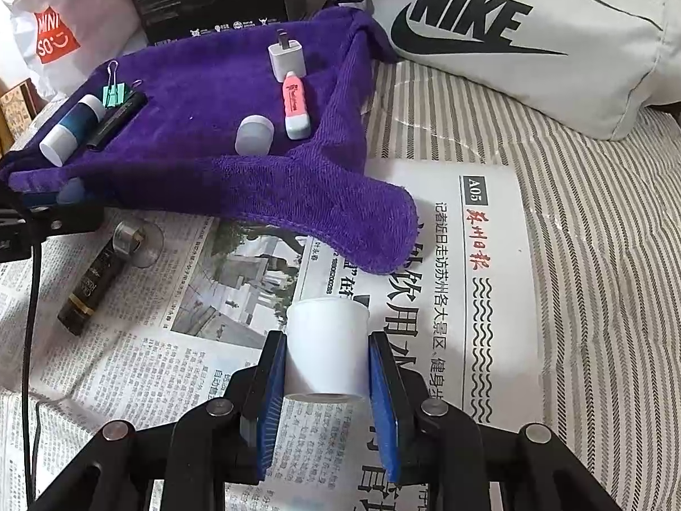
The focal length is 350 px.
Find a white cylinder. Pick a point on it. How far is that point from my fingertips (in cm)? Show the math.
Where the fingertips would meet: at (330, 350), depth ~ 12.9 cm
White cylinder: at (327, 364), depth ~ 9.9 cm
Forward = object depth - fingertip depth = 9.9 - 12.9 = -3.0 cm
Right of the fingertips ~ -0.1 cm
Down from the fingertips ~ -0.4 cm
Total distance = sqrt(forward**2 + right**2 + down**2) = sqrt((-3.0)**2 + (-0.1)**2 + (-0.4)**2) = 3.0 cm
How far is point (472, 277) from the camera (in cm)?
15.2
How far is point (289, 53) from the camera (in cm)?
24.7
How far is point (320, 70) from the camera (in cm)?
27.2
